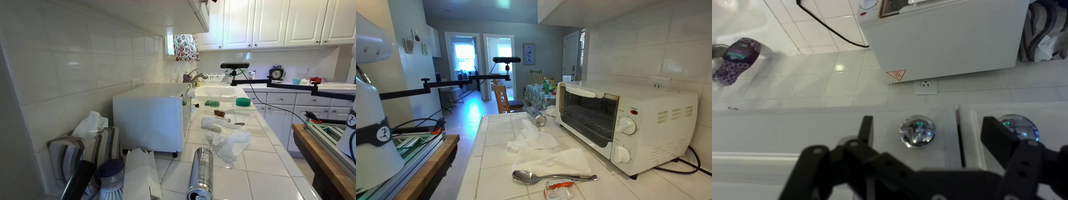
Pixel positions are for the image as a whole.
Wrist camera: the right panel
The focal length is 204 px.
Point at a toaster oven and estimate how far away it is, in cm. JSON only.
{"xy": [945, 41], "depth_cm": 49.0}
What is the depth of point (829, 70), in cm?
76.4
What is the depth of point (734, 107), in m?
0.745
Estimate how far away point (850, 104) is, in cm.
64.8
